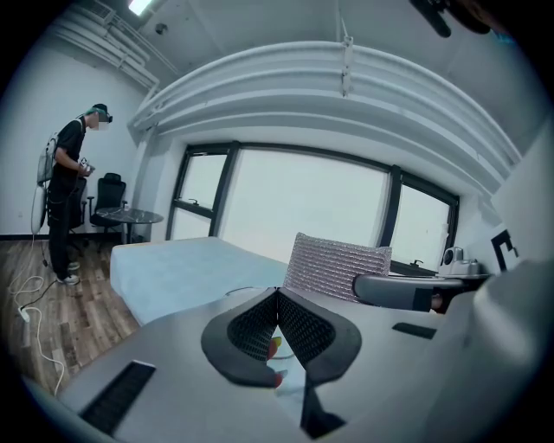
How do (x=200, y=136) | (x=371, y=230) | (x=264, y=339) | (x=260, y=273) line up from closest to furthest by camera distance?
(x=264, y=339) → (x=260, y=273) → (x=371, y=230) → (x=200, y=136)

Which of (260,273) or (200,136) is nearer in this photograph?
(260,273)

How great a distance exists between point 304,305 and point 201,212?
1752 mm

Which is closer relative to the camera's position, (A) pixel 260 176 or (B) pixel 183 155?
(A) pixel 260 176

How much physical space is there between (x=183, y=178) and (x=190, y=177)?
0.437 feet

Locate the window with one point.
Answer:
(201,182)

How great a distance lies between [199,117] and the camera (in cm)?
121.4

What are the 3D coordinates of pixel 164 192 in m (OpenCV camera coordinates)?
(-1.584, -0.427, 1.486)

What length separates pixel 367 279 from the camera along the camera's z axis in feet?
0.367

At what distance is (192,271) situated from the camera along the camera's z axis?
487 millimetres

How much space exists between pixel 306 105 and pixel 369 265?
1.277 metres

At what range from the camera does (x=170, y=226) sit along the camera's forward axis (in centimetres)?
170.3

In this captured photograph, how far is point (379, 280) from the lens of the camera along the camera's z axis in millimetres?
101

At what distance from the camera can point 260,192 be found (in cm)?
134.6

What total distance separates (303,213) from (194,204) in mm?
1407

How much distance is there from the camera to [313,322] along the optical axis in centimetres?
6.5

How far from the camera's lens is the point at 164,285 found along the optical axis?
1.096 ft

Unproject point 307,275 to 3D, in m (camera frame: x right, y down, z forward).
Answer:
(0.039, 0.067, 0.157)
